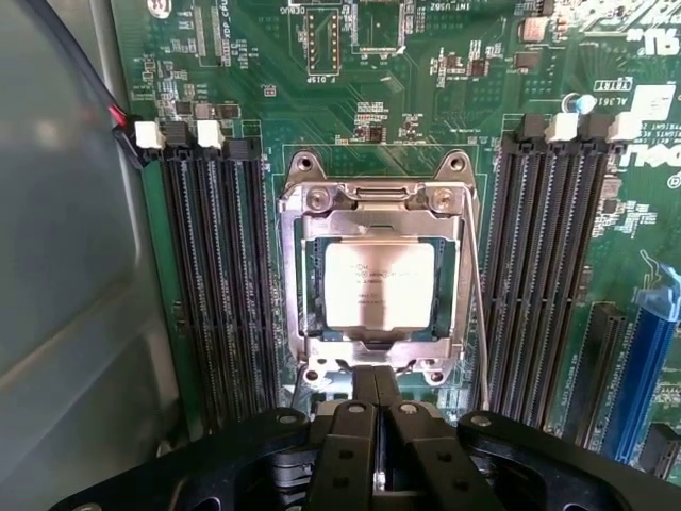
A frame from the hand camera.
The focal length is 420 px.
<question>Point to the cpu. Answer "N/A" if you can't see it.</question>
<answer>(377, 285)</answer>
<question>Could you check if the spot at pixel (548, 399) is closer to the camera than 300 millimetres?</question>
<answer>yes</answer>
